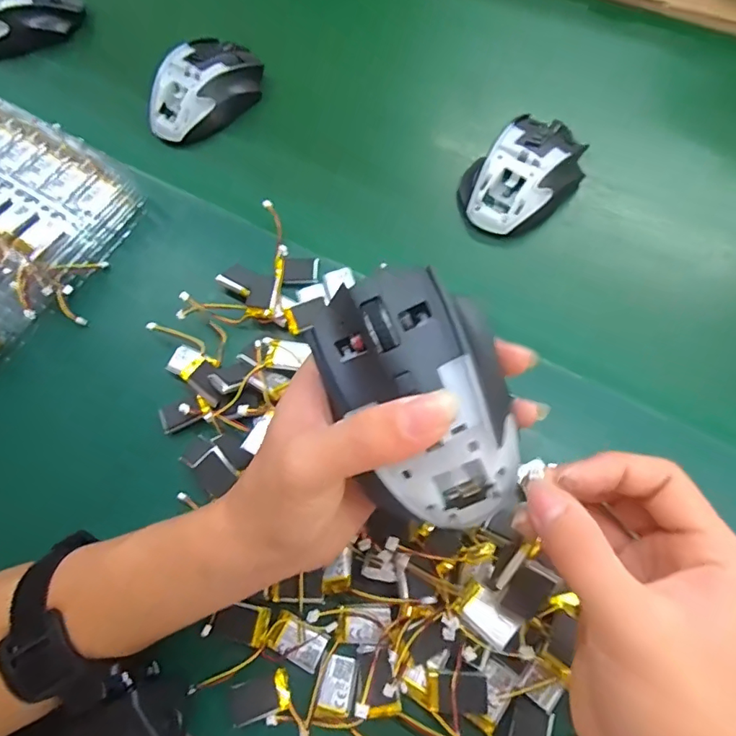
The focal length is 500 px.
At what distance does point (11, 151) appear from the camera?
15.91 inches

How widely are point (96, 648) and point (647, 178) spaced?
0.875m

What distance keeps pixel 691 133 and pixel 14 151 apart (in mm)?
814

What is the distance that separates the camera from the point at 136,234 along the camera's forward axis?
0.403m

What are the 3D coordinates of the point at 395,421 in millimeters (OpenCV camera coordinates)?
(9, 18, 172)

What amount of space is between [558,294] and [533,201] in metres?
0.554

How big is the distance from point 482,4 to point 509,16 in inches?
1.53

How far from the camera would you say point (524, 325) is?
920 millimetres

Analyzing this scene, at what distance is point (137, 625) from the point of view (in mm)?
231

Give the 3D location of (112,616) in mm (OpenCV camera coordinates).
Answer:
(-117, 113, 226)

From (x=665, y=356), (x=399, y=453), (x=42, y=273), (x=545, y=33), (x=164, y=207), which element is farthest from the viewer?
(x=665, y=356)

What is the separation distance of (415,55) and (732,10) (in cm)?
34.6

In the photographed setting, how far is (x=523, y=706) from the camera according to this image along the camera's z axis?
25.9 cm

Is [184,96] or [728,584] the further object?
[184,96]

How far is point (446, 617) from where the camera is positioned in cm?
25.3

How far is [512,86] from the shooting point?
2.265 feet

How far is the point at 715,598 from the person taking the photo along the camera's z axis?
17.6 cm

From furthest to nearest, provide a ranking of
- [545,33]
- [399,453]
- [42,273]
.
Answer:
[545,33], [42,273], [399,453]

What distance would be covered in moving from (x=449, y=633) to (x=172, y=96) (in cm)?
46.6

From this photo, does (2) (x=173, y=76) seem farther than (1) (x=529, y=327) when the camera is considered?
No

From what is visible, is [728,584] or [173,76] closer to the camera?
[728,584]

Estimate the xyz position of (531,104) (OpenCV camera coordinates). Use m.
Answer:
(0.234, -0.377, 0.710)

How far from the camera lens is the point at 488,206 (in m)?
0.396
